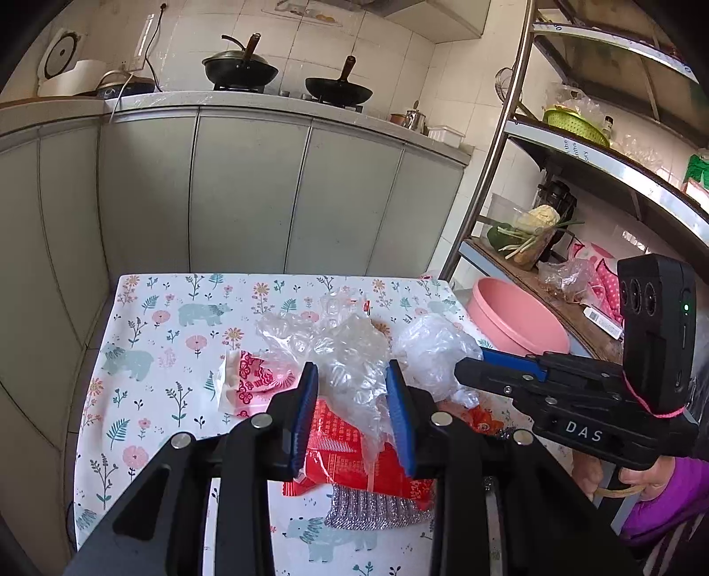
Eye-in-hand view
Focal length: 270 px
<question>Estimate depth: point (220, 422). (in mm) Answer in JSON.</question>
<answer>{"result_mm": 188}</answer>
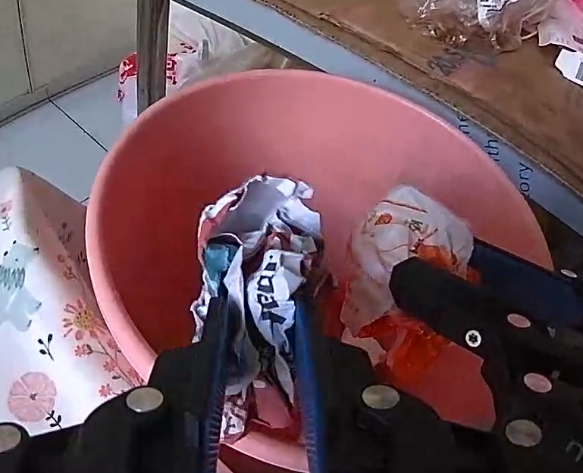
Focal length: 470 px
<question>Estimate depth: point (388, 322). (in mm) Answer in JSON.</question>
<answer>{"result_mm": 162}</answer>
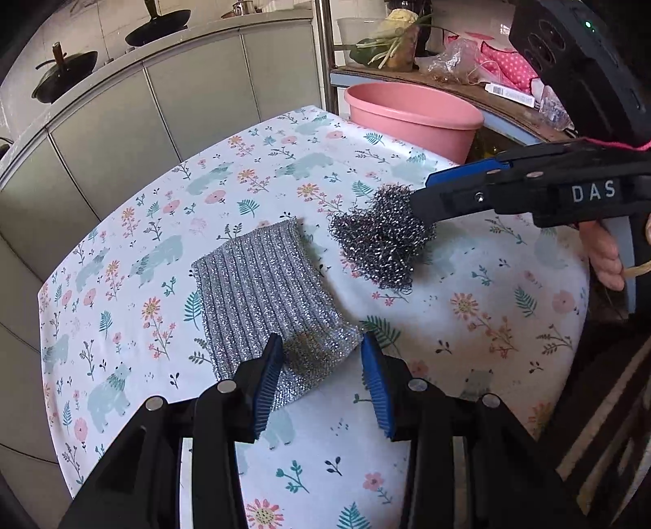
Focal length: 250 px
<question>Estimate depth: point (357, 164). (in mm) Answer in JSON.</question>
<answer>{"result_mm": 246}</answer>
